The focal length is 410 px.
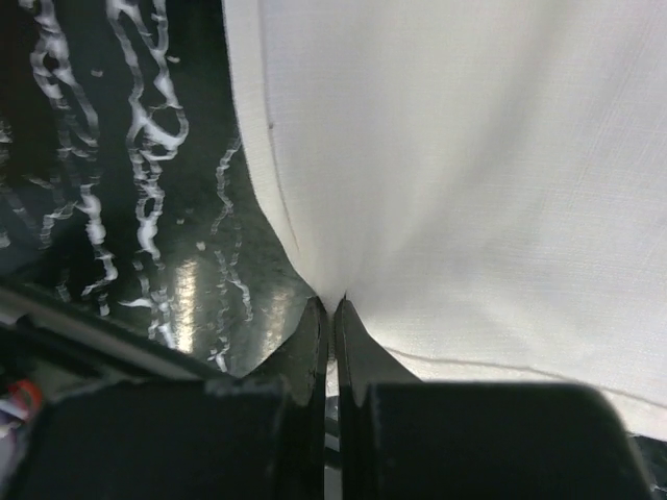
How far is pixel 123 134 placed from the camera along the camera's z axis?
0.599 ft

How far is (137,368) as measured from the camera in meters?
0.27

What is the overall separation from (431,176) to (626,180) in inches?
2.46

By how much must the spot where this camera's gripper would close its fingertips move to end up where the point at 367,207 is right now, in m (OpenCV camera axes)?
(0.012, -0.036, -0.004)

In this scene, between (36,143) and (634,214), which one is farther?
(36,143)

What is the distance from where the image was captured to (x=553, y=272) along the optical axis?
0.493 feet

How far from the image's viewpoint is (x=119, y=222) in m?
0.21

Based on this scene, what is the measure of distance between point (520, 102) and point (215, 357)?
0.20 m

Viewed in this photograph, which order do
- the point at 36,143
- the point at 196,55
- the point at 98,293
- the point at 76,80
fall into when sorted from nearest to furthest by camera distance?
the point at 196,55 → the point at 76,80 → the point at 36,143 → the point at 98,293

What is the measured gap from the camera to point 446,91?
0.13 metres

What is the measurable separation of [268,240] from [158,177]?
0.06 metres

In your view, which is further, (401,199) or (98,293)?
(98,293)

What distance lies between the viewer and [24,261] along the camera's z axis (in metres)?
0.25

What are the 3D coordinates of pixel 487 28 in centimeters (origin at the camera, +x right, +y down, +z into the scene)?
(4.6, -6.9, 12.4)

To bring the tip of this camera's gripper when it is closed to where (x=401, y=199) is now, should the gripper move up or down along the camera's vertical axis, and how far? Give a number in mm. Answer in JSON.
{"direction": "up", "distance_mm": 39}

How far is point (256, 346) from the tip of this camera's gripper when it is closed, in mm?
91

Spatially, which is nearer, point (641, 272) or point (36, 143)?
point (641, 272)

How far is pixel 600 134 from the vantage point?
128 millimetres

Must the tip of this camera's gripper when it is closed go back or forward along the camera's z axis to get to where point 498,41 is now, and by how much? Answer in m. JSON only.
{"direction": "back", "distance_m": 0.025}

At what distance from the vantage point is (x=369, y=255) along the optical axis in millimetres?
150

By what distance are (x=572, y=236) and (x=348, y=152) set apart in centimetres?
8.5

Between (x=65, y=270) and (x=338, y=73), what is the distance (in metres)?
0.21

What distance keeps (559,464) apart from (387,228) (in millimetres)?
122

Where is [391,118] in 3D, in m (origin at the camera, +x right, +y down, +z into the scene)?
(0.018, -0.046, 0.138)

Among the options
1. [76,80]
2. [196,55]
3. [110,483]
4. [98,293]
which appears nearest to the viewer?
[110,483]

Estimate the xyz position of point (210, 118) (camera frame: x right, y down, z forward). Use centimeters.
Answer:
(-5.2, -5.6, 16.6)

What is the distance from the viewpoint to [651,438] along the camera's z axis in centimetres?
17.5
